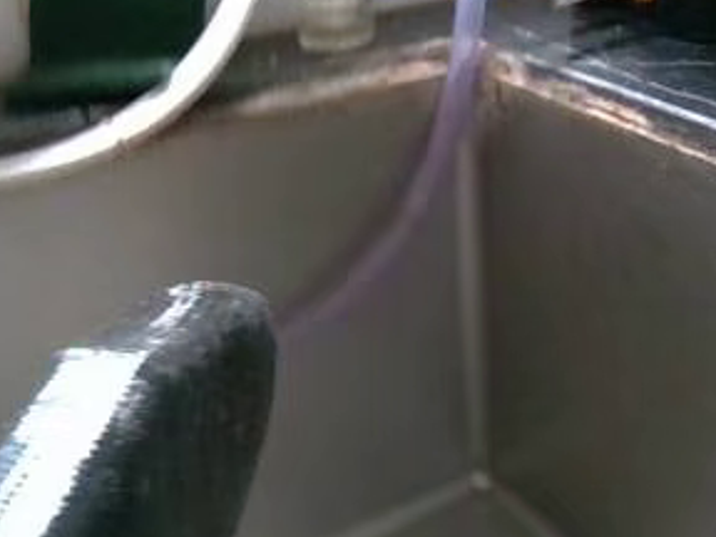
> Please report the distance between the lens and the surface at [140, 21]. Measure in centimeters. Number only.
39.4
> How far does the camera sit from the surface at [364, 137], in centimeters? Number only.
41.2
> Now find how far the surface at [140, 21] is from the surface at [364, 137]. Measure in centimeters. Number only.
9.6
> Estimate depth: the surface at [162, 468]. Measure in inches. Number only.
3.0
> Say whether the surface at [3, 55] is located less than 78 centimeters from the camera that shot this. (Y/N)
Y.
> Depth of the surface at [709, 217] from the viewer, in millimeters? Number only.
314
